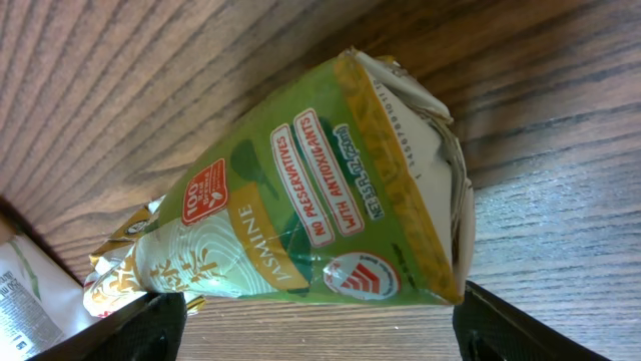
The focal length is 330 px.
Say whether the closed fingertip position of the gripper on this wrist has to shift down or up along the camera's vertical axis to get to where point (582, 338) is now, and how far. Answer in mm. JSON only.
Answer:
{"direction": "down", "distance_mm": 26}

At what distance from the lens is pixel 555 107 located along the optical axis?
83 mm

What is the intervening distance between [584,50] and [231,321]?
0.20 metres

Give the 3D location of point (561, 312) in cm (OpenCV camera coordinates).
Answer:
(9.0, 4.9, 11.9)

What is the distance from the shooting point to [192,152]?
0.427ft

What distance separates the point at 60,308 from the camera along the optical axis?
0.723 ft

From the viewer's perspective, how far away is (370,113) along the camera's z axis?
6.1 centimetres

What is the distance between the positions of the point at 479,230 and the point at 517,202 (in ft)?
0.05

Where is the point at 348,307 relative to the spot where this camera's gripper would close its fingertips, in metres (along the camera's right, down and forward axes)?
(0.015, 0.027, 0.061)

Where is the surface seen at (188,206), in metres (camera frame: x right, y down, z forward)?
(-0.031, 0.007, 0.078)

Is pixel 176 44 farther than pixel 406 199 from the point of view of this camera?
Yes

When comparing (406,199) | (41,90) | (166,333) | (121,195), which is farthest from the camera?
(121,195)

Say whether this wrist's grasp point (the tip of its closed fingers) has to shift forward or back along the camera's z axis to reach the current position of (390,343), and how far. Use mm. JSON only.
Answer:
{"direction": "forward", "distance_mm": 67}

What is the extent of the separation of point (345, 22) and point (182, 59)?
0.186 feet

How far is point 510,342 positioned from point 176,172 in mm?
129

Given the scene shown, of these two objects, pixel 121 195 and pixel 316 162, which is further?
pixel 121 195

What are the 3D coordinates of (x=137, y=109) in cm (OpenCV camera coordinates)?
(-7.1, -2.7, 12.7)

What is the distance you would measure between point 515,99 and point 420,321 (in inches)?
4.11

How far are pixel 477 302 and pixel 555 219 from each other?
42 millimetres

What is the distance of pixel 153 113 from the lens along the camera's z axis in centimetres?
12.5

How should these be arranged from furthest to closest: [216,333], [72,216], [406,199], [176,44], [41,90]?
[216,333]
[72,216]
[41,90]
[176,44]
[406,199]

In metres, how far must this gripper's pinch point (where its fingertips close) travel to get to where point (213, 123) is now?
0.07

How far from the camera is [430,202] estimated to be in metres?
0.06

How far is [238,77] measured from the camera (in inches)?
4.15

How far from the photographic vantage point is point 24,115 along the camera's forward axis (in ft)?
0.49

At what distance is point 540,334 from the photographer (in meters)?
0.06

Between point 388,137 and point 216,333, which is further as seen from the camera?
point 216,333
